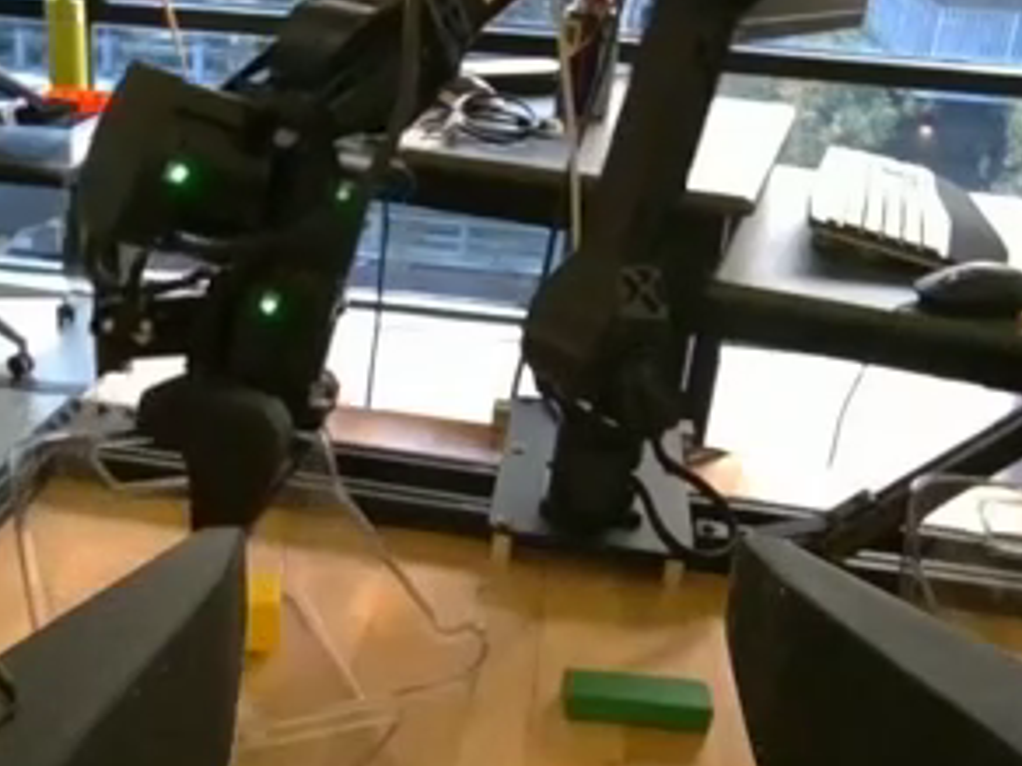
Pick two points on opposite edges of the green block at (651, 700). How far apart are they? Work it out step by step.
Actual size ≈ 7.5 cm
Edges: (566, 691), (712, 708)
Size in the image = √((712 − 566)² + (708 − 691)²) = 147 px
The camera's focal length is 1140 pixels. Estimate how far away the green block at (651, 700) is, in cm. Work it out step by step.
Distance = focal length × actual size ÷ size in the image = 1140 × 7.5 ÷ 147 = 58.2 cm
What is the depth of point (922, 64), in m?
3.36
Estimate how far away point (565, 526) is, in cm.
72.9
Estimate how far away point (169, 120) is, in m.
0.48
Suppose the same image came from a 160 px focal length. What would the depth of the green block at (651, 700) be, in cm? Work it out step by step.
Distance = focal length × actual size ÷ size in the image = 160 × 7.5 ÷ 147 = 8.2 cm
